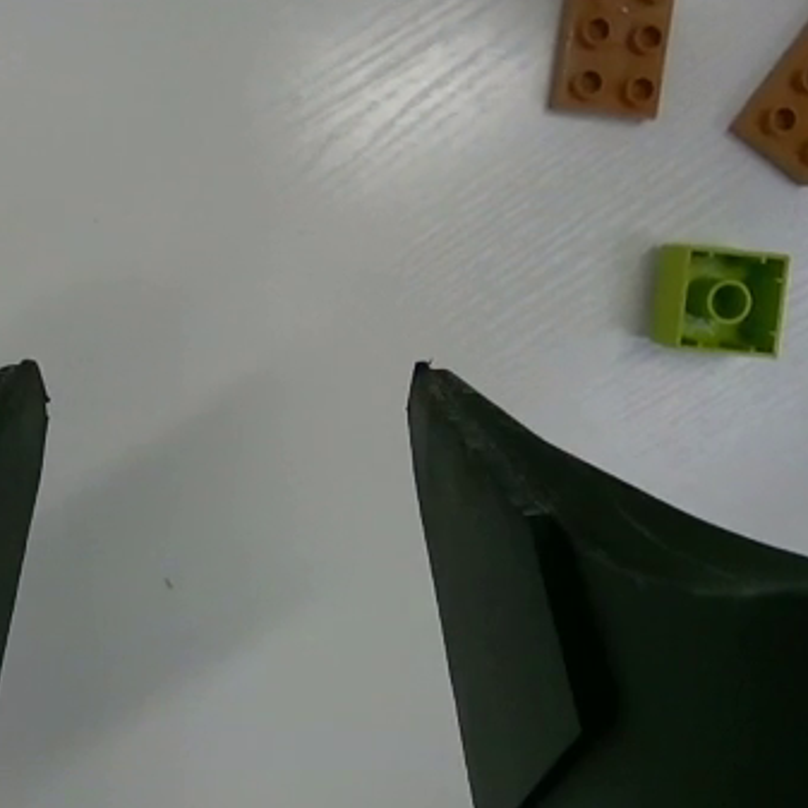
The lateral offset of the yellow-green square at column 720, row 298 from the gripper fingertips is 6 in right.
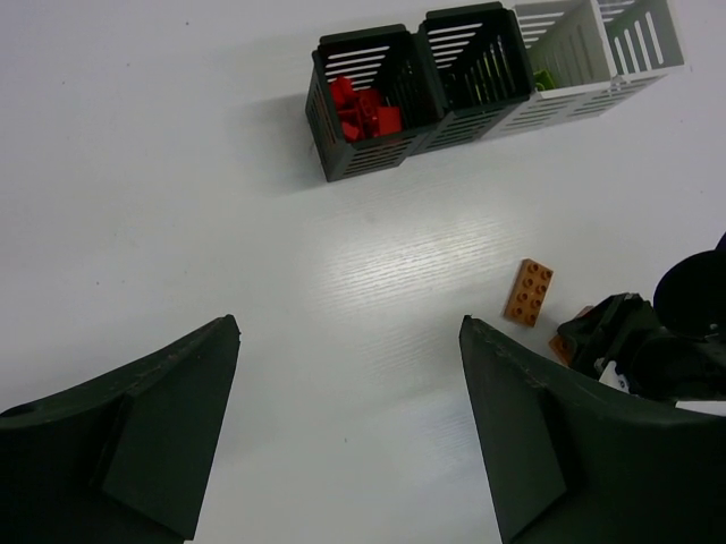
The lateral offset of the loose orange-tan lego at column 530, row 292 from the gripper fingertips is 7 in right.
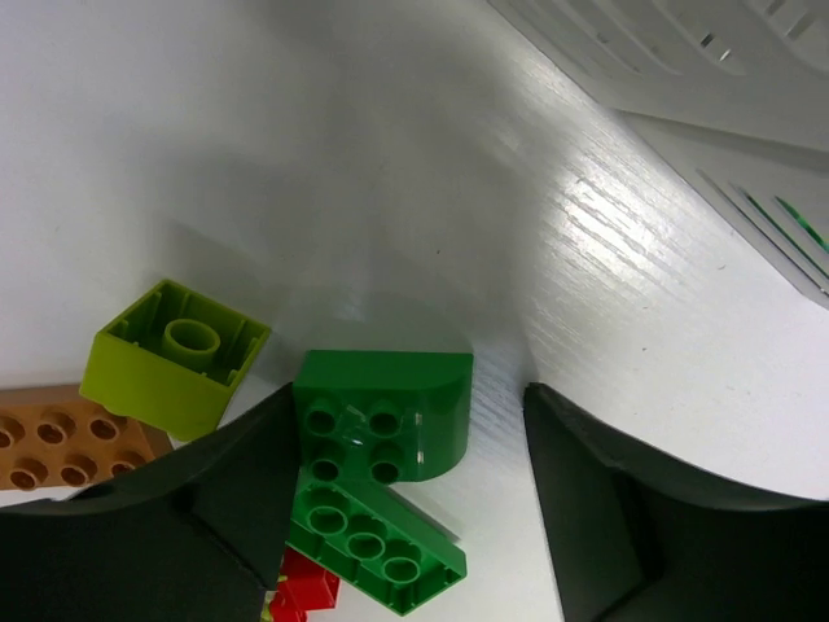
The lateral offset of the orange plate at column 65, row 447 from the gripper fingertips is 4 in left.
